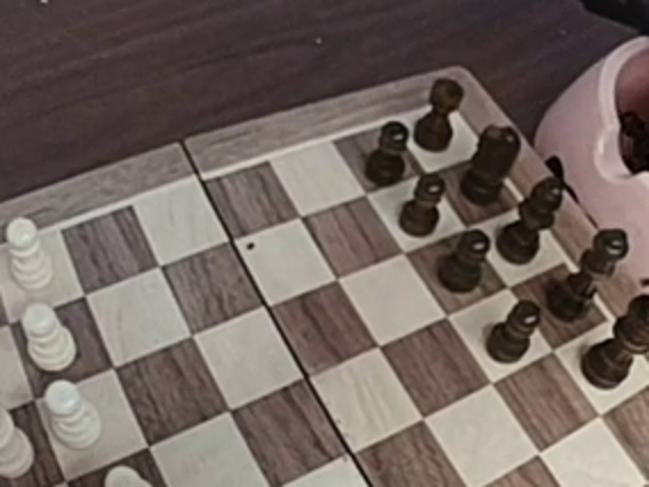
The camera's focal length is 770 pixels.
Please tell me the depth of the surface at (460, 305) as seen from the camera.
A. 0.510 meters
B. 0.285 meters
B
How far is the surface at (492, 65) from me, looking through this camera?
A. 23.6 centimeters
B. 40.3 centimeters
B
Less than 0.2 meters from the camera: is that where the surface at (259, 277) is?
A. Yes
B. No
B
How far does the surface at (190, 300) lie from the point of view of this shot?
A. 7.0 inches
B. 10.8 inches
B
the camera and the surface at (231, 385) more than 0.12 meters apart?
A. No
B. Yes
B
